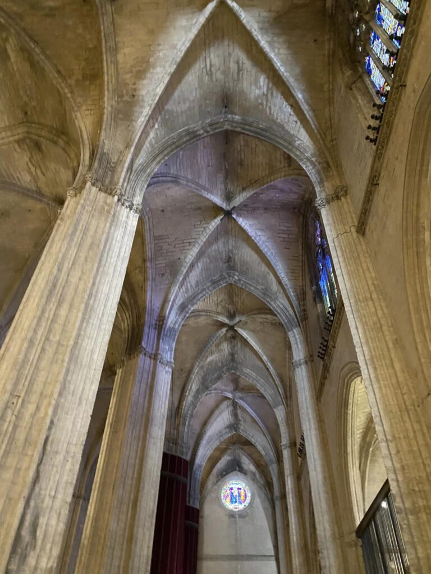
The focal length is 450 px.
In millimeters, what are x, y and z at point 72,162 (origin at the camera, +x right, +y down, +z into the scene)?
(-2830, -2463, 8930)

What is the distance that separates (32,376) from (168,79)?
608 centimetres

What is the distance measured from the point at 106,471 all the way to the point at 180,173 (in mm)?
6584

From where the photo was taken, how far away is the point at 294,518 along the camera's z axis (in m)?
12.1

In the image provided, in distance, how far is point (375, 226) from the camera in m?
5.82

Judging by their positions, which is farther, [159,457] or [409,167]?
[159,457]

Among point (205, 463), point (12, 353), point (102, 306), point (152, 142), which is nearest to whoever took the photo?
point (12, 353)

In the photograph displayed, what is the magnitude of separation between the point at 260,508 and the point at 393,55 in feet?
64.3

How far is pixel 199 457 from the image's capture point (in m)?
19.0

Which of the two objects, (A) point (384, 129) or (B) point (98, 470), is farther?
(B) point (98, 470)

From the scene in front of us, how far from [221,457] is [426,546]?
60.7 ft

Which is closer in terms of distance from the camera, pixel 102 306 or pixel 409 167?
pixel 409 167

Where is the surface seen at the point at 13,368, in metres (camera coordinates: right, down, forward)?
(-2.02, 0.82, 4.51)

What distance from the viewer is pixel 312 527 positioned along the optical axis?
1141cm

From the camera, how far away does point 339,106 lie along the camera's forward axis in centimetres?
779

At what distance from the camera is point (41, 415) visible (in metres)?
4.40

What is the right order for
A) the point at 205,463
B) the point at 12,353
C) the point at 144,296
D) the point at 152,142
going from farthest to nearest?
the point at 205,463
the point at 144,296
the point at 152,142
the point at 12,353

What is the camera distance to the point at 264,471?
20859 millimetres

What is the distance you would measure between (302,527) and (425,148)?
1060 centimetres

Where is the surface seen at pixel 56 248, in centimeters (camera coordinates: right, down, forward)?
(-209, -50, 591)

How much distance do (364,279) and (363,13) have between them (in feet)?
13.6

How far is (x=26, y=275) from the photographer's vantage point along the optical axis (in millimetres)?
11375

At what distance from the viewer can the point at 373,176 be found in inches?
229
